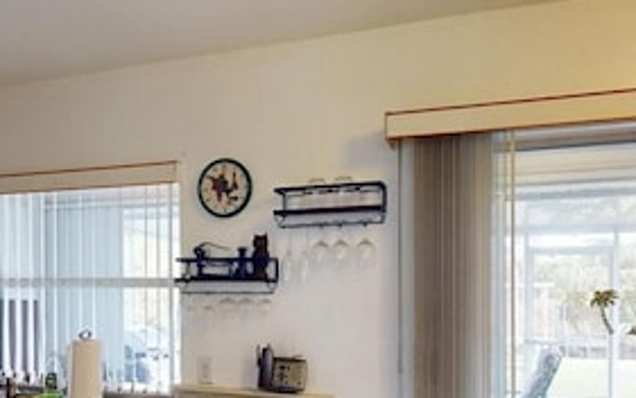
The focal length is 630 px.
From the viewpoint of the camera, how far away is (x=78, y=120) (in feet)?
9.54

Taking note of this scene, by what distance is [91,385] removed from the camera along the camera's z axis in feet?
8.17

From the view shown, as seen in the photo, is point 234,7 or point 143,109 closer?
point 234,7

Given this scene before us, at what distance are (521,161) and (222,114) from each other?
119cm

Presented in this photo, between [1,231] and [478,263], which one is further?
[1,231]

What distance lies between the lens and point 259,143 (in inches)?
107

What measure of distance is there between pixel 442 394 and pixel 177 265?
121 cm

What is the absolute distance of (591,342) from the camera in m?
2.51

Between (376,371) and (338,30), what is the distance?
4.42ft

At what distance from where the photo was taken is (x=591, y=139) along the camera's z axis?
2519mm

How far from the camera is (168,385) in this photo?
268cm

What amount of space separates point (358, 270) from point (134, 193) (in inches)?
42.8

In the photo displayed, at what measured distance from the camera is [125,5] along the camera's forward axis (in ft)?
7.44

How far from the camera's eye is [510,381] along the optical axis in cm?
241

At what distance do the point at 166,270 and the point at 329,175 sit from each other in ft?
2.72

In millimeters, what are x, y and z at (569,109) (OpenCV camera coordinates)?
(796, -273, 2349)

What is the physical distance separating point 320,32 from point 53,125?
1326 mm

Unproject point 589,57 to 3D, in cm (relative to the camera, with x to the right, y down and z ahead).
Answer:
(90, -46, 250)

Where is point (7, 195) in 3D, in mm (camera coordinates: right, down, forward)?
(-1553, -25, 2971)

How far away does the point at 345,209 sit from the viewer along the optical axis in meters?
2.51
